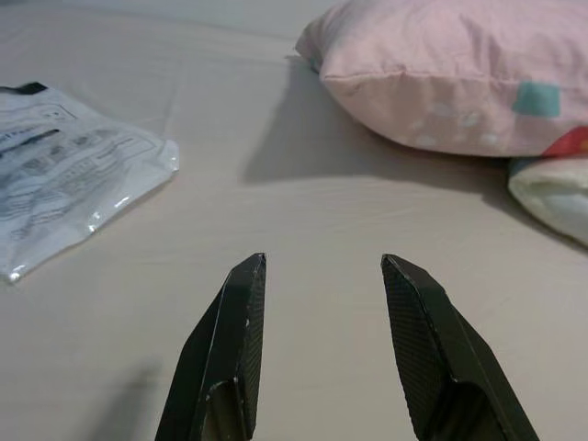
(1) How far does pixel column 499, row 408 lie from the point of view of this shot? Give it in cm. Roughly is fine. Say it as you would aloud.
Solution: Six centimetres.
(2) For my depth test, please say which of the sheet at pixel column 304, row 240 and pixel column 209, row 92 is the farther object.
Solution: Pixel column 209, row 92.
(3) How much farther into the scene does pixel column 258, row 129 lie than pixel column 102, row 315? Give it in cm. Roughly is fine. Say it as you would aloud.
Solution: Twenty centimetres.
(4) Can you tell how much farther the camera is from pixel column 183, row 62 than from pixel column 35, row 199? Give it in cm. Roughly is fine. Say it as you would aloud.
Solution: Thirty-one centimetres.
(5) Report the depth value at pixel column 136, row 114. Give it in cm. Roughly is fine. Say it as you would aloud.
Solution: Forty-three centimetres.
